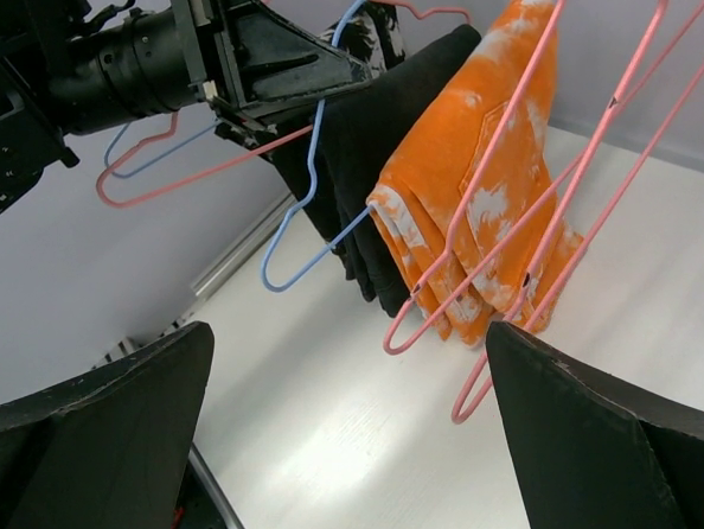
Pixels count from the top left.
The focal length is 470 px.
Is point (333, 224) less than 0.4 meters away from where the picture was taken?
No.

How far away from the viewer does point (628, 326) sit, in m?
0.510 meters.

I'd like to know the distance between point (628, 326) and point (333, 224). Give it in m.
0.372 meters.

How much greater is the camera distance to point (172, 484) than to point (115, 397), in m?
0.028 meters.

